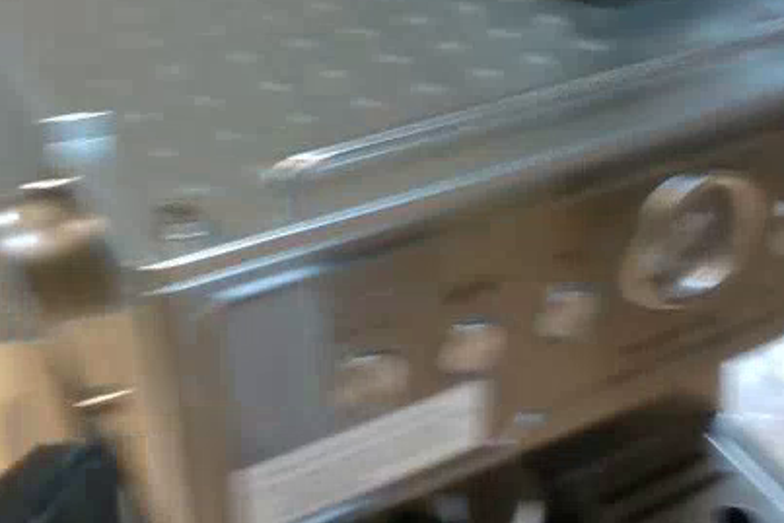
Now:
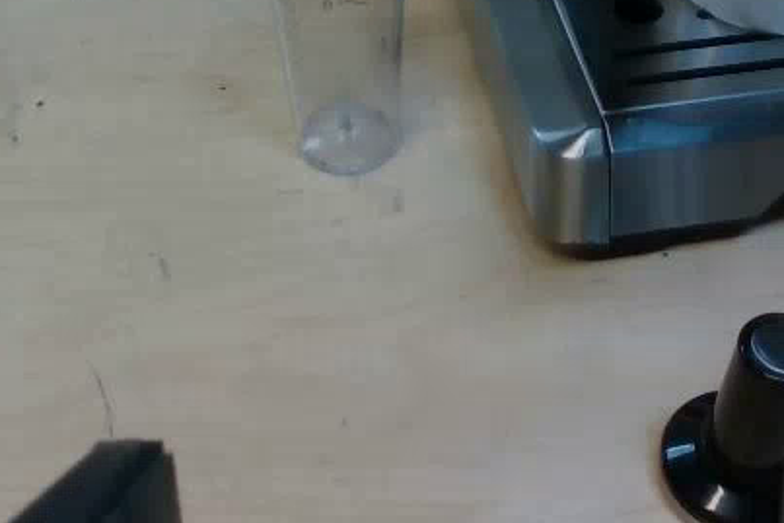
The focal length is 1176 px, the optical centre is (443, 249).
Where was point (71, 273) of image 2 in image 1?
out of view
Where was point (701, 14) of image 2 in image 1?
out of view
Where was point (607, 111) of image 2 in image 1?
out of view
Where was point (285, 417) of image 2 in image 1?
out of view
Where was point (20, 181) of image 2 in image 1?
out of view
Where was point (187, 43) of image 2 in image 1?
out of view
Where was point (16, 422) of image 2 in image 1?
out of view
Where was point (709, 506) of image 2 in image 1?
out of view
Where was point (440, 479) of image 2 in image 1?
out of view
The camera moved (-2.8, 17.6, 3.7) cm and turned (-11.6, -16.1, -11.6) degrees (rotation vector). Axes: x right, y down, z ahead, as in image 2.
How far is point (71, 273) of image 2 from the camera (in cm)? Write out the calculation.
In image 1: out of view, so can't triangulate
Estimated depth: about 41.8 cm
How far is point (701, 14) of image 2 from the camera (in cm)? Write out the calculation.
In image 1: out of view, so can't triangulate
Estimated depth: about 43.2 cm
